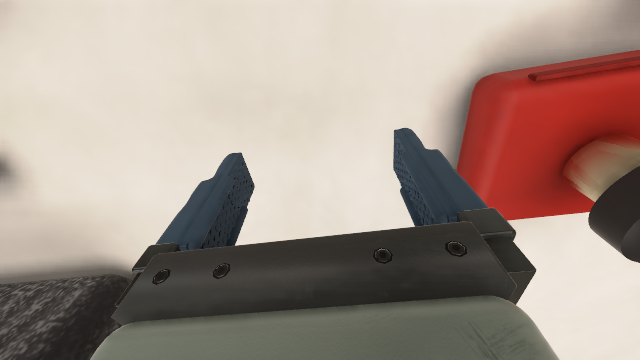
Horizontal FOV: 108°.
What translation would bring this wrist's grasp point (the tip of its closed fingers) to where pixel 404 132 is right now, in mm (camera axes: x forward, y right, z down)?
(-20, 49, -14)

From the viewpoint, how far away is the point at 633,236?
0.177 m

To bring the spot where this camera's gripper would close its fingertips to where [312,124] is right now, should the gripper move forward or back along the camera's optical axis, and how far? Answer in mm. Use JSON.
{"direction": "forward", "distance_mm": 132}

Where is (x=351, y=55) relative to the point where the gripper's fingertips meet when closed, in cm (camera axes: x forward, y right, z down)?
(8.9, 3.3, -11.5)

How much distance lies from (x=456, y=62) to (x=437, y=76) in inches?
0.82

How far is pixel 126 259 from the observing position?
0.442m

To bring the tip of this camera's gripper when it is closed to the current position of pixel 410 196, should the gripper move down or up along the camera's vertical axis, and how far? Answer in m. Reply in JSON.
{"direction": "down", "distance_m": 0.021}

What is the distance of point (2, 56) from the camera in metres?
0.245

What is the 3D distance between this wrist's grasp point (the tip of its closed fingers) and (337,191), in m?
0.195

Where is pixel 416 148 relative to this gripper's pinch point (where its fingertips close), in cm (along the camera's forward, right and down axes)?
(-3.5, 4.9, -0.3)

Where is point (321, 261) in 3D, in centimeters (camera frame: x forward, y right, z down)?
(6.1, 0.0, 2.1)

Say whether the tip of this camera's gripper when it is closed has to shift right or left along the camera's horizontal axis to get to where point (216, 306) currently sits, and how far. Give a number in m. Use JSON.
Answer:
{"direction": "left", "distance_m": 0.024}

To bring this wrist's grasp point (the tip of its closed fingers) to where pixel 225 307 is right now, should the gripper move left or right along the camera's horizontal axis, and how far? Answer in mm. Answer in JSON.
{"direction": "left", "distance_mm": 21}

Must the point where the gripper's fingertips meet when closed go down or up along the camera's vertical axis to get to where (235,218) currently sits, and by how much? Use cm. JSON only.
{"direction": "down", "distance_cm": 3.4}

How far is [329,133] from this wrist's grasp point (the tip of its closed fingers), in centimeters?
14.6

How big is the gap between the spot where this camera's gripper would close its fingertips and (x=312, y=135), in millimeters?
147

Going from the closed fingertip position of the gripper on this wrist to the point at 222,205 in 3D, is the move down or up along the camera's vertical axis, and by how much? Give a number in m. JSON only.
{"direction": "down", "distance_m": 0.026}

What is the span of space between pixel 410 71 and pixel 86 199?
48.4cm

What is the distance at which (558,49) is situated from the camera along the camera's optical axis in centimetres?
23.7

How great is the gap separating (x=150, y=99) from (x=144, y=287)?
0.919ft
